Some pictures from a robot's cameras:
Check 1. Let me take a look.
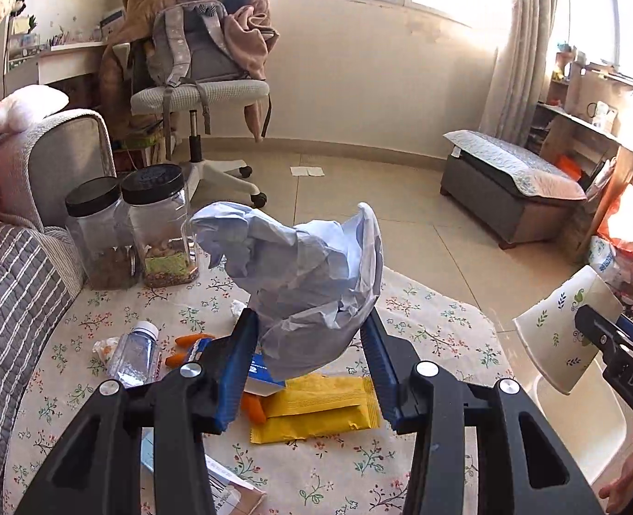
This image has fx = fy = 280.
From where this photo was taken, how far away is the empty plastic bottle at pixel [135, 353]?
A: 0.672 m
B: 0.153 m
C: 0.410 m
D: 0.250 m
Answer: D
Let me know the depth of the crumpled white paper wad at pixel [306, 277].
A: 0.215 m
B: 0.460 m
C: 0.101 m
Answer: C
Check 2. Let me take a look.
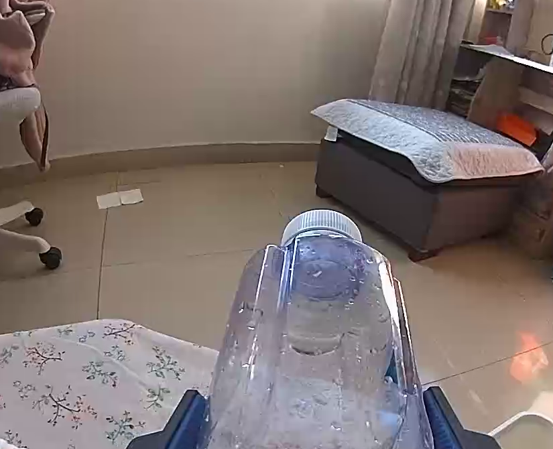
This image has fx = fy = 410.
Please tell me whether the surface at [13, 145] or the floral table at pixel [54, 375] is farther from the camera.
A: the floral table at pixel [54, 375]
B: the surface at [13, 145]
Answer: B
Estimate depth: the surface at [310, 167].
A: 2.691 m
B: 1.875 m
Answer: B
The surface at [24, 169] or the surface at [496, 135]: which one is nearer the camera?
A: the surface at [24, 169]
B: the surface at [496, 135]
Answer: B
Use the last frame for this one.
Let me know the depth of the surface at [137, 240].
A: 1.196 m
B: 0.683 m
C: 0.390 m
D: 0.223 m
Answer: A
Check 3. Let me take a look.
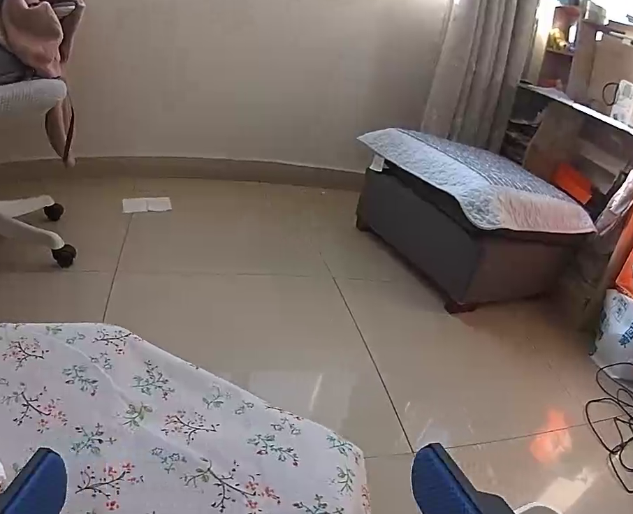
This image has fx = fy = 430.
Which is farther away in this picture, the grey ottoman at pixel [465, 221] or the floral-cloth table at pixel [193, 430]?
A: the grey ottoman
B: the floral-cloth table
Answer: A
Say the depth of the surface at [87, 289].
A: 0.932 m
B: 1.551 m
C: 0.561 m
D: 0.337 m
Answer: A
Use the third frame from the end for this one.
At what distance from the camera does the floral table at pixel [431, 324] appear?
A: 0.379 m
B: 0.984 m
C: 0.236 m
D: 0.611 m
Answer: A
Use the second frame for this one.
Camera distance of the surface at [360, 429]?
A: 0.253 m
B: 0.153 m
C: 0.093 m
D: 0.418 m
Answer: C
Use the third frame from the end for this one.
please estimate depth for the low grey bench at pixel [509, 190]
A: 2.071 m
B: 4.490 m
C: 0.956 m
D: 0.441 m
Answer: C
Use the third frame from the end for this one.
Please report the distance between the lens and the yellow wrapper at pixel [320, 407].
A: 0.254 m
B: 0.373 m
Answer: A
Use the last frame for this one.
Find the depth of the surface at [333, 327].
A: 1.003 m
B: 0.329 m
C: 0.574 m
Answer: A
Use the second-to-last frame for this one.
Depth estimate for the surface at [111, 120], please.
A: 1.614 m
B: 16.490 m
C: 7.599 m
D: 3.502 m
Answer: A
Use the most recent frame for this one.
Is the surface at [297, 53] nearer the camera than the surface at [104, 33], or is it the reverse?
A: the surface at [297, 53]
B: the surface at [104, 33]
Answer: B
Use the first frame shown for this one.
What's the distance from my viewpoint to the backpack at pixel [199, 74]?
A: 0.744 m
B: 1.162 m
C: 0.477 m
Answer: A
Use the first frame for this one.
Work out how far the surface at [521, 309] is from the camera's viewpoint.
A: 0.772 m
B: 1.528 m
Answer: A
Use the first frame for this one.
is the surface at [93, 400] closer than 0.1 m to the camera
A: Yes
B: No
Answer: A
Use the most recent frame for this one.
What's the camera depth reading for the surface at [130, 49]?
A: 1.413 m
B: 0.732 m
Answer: A
